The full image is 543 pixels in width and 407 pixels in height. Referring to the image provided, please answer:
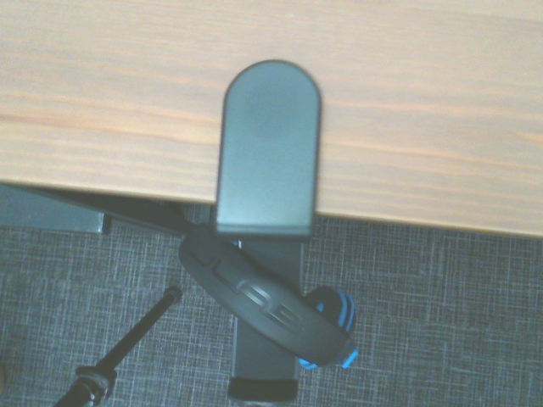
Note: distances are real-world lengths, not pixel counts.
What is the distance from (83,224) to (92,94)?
1.058 ft

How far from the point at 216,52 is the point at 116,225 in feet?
2.781

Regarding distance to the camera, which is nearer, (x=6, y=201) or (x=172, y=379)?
(x=6, y=201)

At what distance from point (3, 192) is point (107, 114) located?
0.356m

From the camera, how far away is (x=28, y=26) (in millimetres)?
215

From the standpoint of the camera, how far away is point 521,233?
8.12 inches

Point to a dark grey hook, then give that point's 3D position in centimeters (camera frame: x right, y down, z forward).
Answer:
(267,144), at (-0.2, -2.1, 19.9)

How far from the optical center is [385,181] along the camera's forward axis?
0.208 meters

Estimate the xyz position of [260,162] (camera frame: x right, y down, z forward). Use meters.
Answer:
(-0.005, -0.014, 0.200)

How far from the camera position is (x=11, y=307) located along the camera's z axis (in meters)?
1.009

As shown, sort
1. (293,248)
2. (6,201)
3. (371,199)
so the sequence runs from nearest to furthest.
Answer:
(371,199) → (293,248) → (6,201)

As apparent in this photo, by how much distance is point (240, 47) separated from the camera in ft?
0.693

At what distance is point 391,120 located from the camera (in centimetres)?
20.8

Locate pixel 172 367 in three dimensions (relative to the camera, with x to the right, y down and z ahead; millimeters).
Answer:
(-188, 317, 971)

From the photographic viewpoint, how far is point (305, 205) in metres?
0.199

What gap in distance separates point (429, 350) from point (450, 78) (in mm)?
856

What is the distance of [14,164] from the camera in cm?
21.1

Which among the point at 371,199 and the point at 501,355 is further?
the point at 501,355
